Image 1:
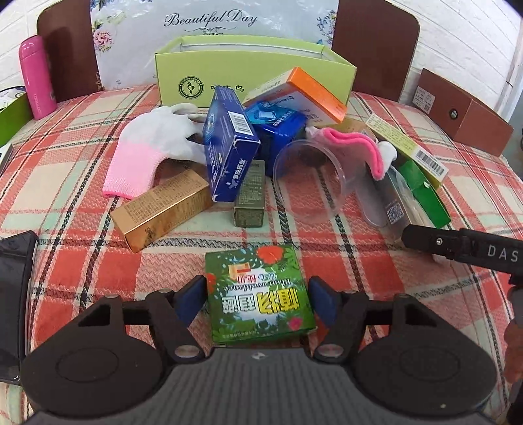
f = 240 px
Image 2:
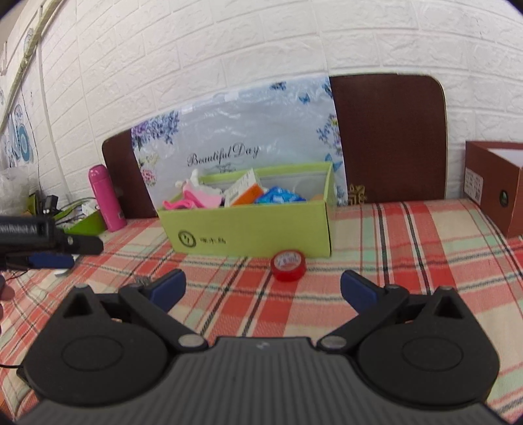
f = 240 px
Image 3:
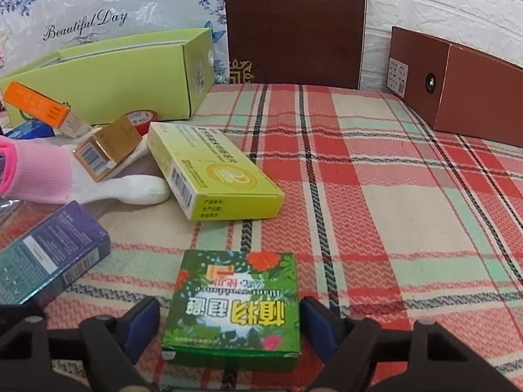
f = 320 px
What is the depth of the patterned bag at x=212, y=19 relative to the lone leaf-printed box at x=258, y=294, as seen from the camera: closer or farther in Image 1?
farther

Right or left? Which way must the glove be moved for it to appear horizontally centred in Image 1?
right

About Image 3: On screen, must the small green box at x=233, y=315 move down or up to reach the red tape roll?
up

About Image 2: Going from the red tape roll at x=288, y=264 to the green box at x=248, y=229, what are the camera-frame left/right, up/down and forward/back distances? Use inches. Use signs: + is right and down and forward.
(-2.1, -1.7, 1.2)

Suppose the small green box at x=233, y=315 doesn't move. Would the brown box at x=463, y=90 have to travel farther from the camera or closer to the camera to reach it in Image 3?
closer

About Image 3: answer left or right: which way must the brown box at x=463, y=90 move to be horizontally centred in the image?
left

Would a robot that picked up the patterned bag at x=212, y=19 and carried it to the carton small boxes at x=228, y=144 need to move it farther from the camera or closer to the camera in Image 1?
closer

